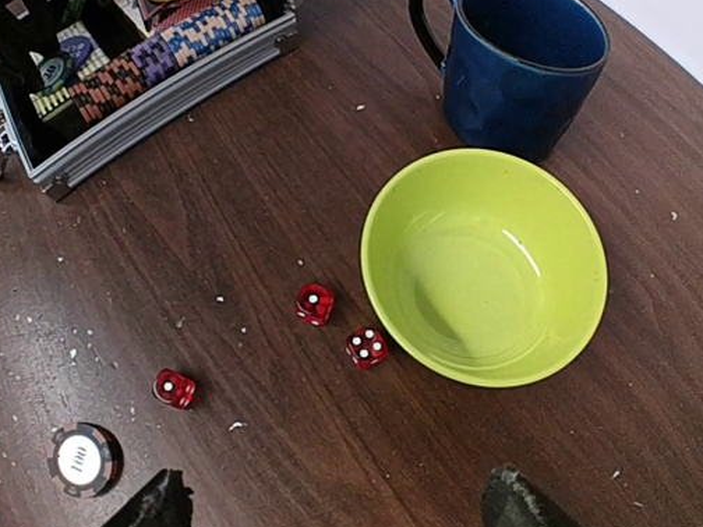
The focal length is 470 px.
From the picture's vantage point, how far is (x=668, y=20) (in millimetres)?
318

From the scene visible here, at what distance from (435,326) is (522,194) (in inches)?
3.08

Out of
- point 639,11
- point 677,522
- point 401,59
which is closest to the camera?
point 677,522

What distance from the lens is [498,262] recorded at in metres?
0.236

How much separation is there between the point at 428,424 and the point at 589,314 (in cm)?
9.1

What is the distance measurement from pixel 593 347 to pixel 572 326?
5.1 centimetres

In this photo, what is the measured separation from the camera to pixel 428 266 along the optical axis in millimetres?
235

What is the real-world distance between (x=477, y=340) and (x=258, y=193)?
5.77 inches

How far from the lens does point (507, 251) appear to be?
0.777ft

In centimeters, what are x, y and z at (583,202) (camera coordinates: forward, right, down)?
(27.0, 14.5, -3.6)

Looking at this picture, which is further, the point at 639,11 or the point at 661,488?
the point at 639,11

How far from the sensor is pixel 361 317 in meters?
0.240

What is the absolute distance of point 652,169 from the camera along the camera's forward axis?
0.282 metres

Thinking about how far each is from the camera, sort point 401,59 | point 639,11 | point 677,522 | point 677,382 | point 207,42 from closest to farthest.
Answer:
point 677,522
point 677,382
point 207,42
point 401,59
point 639,11

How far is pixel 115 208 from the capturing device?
0.866 ft

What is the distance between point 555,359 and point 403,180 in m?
0.104

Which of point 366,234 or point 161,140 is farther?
point 161,140

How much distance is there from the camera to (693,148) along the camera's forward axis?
292 mm

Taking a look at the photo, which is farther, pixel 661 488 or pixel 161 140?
pixel 161 140

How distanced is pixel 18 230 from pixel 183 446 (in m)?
0.182

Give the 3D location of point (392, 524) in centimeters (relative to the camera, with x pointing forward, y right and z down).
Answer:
(19.8, 2.0, 12.2)

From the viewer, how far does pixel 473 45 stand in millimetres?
214

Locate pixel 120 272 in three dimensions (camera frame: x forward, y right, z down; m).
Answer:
(0.247, -0.131, 0.006)
